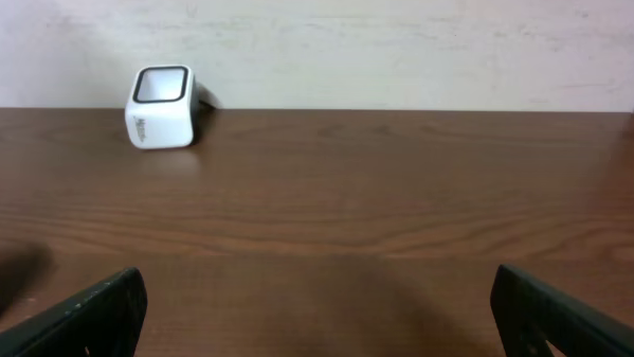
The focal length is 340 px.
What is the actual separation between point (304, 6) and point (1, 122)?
53.8cm

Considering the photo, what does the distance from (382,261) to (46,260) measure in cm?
31.4

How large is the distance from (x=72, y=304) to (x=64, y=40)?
641 millimetres

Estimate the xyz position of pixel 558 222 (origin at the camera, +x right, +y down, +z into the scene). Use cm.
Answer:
(25.0, 4.6, 35.5)

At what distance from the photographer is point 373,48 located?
0.537 m

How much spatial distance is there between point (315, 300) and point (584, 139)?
0.480 m

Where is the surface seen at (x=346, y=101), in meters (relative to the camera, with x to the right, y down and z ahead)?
(0.051, -0.133, 0.587)

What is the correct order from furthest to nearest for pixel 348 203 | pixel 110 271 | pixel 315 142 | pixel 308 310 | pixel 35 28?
pixel 35 28, pixel 315 142, pixel 348 203, pixel 110 271, pixel 308 310

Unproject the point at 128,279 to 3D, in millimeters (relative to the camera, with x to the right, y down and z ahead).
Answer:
(-50, 26, 90)

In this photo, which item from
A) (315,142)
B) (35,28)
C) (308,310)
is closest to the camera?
(308,310)

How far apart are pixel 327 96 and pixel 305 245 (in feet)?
1.064

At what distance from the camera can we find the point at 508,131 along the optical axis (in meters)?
0.521

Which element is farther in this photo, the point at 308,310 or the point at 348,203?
the point at 348,203

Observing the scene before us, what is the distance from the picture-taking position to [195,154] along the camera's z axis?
47.5 centimetres

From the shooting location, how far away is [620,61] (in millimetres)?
536

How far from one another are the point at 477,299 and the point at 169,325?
0.245 metres

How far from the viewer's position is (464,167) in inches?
17.38

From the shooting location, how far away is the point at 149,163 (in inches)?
17.94

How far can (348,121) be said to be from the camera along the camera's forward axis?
557 millimetres

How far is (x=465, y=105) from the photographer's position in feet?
1.922

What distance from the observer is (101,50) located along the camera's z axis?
1.809 feet

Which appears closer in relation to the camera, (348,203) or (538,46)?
(348,203)

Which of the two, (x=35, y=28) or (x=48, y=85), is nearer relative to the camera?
(x=35, y=28)
